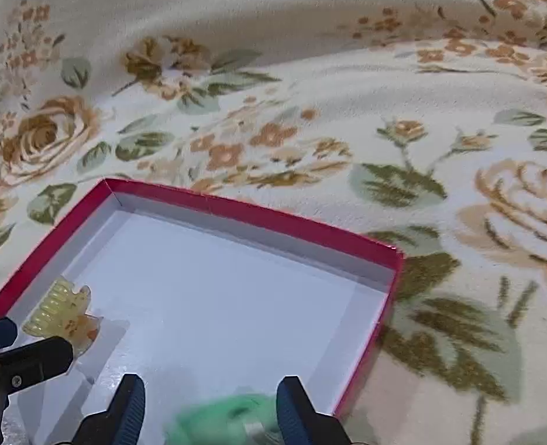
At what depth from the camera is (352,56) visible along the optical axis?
35.5 cm

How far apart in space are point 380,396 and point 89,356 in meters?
0.158

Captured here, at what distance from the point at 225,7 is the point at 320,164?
0.229m

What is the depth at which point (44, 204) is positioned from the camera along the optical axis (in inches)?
13.26

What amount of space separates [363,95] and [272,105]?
0.084m

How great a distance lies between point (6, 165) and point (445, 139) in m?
0.528

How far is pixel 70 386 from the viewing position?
6.35 inches

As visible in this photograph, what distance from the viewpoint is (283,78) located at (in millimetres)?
356

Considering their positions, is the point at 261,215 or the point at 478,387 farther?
the point at 261,215

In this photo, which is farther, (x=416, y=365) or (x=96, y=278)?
(x=96, y=278)

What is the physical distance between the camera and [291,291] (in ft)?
0.612

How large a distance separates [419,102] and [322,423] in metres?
0.279

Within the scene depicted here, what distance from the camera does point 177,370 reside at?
0.163m

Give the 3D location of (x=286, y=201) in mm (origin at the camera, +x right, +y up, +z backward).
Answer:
(9, 14, -242)

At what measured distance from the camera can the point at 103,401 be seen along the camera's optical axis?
0.154 meters

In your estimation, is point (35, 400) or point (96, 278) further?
point (96, 278)

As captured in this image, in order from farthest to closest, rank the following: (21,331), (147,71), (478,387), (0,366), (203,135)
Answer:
(147,71) > (203,135) > (21,331) > (478,387) > (0,366)

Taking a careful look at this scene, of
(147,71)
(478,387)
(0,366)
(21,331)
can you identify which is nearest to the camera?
(0,366)

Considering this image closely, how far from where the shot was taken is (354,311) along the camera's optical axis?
0.565 ft

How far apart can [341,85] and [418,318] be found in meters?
0.234

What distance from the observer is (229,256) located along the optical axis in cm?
21.0

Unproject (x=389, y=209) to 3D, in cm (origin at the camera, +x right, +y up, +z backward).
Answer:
(7.2, 1.0, -21.4)

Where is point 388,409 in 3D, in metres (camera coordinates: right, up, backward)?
(0.054, -0.078, -0.137)
